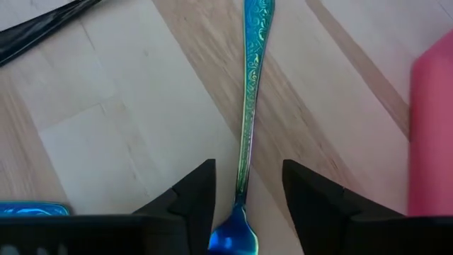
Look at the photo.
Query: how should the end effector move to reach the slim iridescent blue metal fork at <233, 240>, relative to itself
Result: 0.008 m to the left; 0.031 m down; 0.012 m back.
